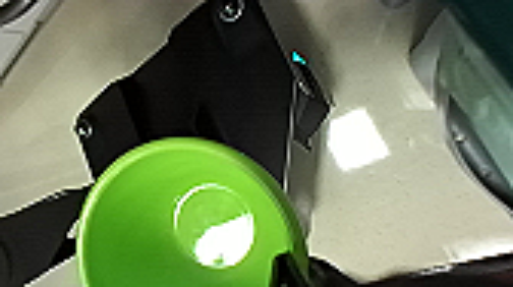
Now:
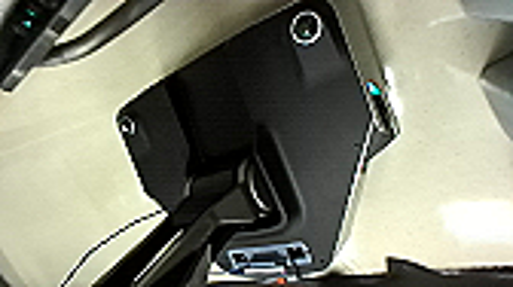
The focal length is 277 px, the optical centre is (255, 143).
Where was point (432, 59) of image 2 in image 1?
[364, 49]
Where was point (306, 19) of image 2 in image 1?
[231, 0]
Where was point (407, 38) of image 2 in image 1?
[340, 33]
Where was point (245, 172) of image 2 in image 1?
hidden
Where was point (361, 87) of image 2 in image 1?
[282, 52]
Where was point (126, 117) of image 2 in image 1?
[84, 120]
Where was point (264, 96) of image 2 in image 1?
[201, 75]
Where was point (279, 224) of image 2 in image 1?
hidden
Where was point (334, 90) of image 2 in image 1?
[259, 58]
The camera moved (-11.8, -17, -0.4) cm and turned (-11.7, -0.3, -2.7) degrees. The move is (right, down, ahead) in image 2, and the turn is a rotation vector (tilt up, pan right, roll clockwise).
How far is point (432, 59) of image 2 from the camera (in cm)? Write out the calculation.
In image 1: (364, 49)
Lens distortion: small
Corrected for the turn = (364, 49) rotated by (11.7, 0.3, 2.7) degrees = (382, -14)
Shift in y = -14 − 59 = -73 px
Pixels from centre = -14 − 143 = -157 px
Depth = (focal length × move down − pixels from centre × move ahead) / shift = (277 × (-17) − (-157) × (-0.4)) / (-73) = (-4709 − 62.8) / (-73) = -4771.8 / (-73) = 65.4 cm
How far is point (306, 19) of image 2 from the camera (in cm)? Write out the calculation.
In image 1: (231, 0)
Lens distortion: small
Corrected for the turn = (231, 0) rotated by (11.7, 0.3, 2.7) degrees = (238, -82)
Shift in y = -82 − 19 = -101 px
Pixels from centre = -82 − 143 = -225 px
Depth = (focal length × move down − pixels from centre × move ahead) / shift = (277 × (-17) − (-225) × (-0.4)) / (-101) = (-4709 − 90) / (-101) = -4799 / (-101) = 47.5 cm
